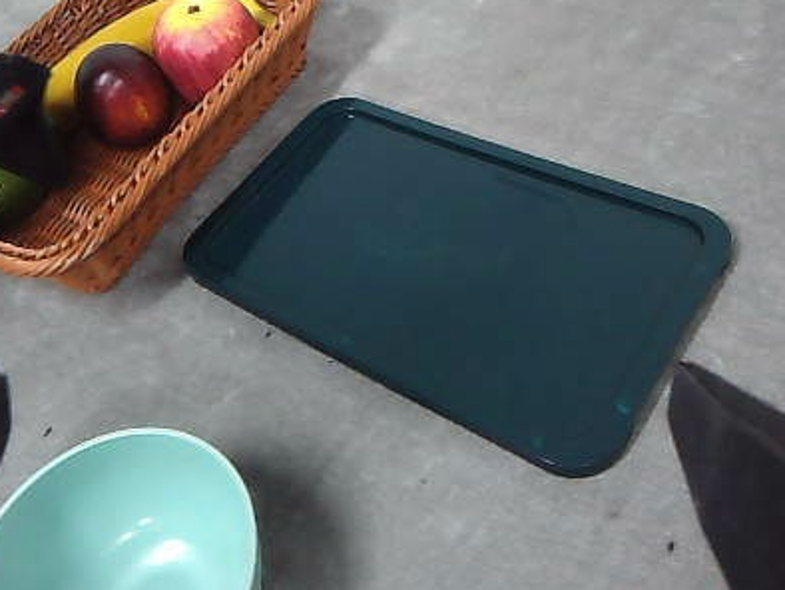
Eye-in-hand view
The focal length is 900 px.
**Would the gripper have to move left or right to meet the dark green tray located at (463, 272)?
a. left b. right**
b

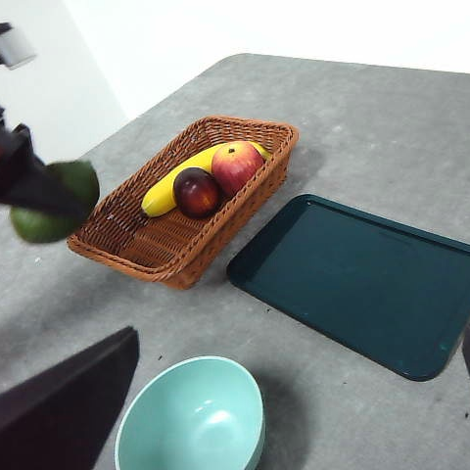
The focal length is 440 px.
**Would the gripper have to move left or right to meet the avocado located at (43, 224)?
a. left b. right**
a

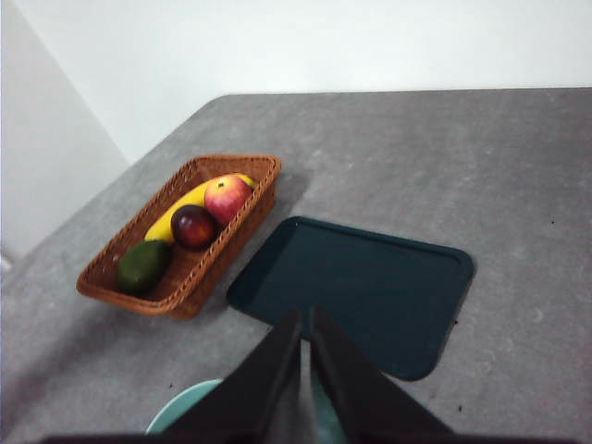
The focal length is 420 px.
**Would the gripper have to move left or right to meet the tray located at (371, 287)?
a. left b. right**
b

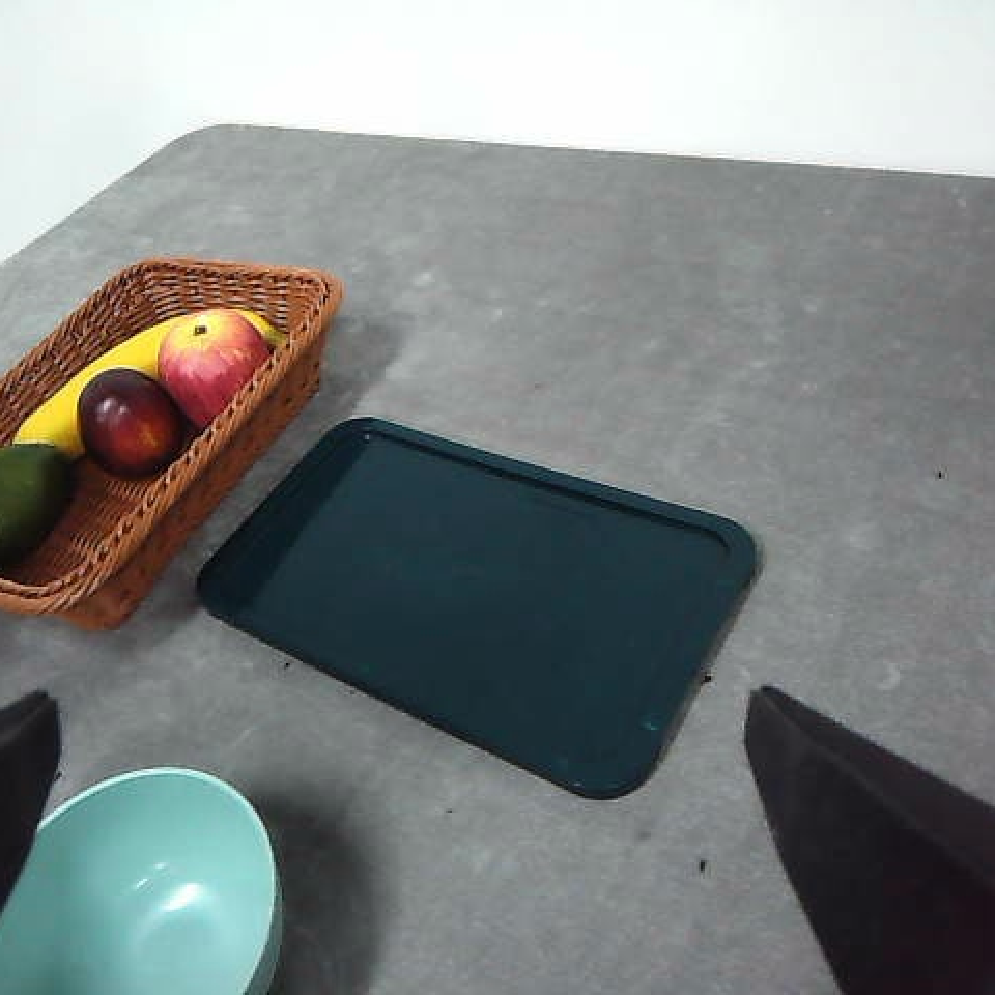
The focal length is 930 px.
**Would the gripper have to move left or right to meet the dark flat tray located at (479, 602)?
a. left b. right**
b

